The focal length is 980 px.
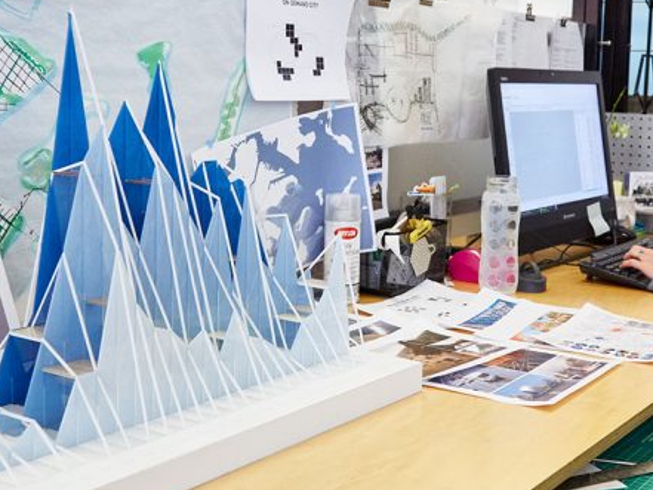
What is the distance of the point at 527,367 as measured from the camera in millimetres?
1224

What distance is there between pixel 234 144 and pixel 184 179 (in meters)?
0.39

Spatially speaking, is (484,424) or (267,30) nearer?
(484,424)

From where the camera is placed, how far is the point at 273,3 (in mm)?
1452

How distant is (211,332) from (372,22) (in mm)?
814

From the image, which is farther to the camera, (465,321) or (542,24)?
(542,24)

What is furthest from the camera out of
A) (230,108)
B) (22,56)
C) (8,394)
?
(230,108)

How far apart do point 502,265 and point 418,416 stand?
622mm

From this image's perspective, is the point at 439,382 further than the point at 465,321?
No

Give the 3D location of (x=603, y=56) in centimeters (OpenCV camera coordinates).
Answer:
(69, -47, 238)

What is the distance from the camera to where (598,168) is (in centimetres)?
204

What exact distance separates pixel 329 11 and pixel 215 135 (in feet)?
1.04

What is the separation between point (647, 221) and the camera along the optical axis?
2.22 m

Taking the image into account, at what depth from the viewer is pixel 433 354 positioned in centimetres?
127

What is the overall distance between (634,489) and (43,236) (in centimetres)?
69

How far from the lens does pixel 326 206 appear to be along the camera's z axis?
1.55m

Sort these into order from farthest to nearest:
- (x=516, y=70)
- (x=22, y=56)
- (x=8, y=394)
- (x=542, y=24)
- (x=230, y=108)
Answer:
1. (x=542, y=24)
2. (x=516, y=70)
3. (x=230, y=108)
4. (x=22, y=56)
5. (x=8, y=394)

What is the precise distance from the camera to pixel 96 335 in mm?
940

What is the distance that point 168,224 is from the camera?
3.28 feet

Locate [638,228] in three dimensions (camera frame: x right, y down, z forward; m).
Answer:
(0.72, -0.04, 2.20)

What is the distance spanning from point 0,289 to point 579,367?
0.68 metres

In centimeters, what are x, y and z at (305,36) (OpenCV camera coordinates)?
(-3, -33, 152)

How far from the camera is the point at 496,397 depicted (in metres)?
1.11
